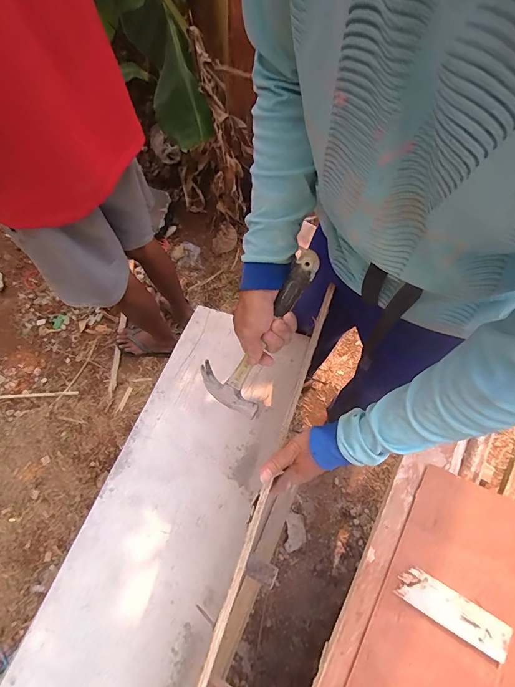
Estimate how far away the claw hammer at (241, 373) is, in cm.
50.0
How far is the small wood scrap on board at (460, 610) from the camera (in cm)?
62.4
